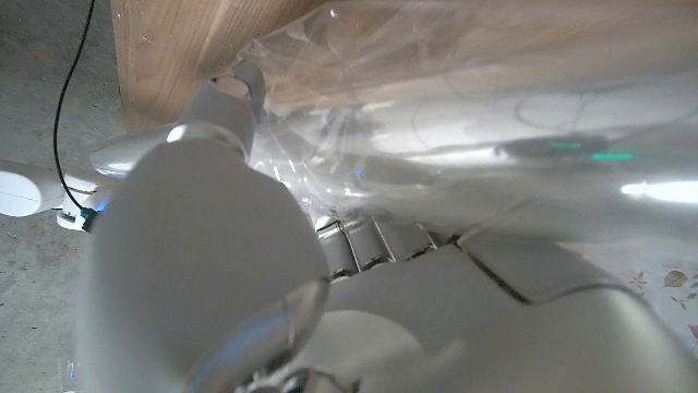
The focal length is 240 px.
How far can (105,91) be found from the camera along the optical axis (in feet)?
2.307

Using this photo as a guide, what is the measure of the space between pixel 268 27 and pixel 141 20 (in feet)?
0.610

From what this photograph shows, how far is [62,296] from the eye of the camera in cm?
63.9

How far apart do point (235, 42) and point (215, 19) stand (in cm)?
3.2

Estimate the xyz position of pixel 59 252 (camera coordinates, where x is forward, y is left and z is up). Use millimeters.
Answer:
(642, 751, -122)

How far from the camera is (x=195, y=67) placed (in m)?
0.386

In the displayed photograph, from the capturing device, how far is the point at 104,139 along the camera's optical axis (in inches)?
27.61

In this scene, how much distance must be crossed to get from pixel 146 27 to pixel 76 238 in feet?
2.109

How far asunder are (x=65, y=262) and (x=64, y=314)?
0.125 meters

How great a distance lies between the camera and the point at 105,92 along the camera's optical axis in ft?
2.307

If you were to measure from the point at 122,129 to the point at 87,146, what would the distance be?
9.3 cm

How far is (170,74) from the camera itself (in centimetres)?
42.1

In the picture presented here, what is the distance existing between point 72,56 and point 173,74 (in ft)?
1.752

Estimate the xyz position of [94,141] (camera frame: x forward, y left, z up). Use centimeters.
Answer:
(68.8, 70.6, 15.9)

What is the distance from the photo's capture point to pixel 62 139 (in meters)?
0.651

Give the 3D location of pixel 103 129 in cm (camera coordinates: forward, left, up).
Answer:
(70.1, 69.4, 19.4)

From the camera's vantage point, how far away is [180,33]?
33.0 centimetres

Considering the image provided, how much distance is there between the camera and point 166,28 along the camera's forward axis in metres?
0.329
